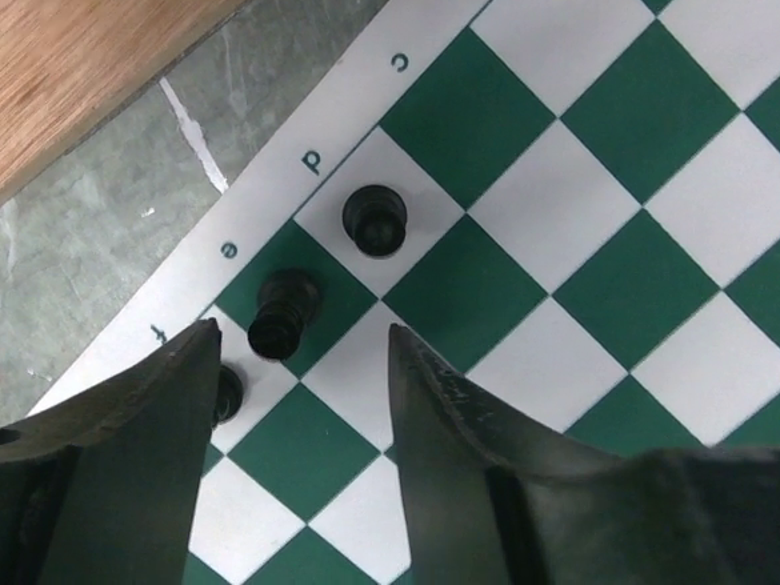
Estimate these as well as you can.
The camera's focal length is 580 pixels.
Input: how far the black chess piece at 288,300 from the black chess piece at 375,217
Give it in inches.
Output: About 1.4 in
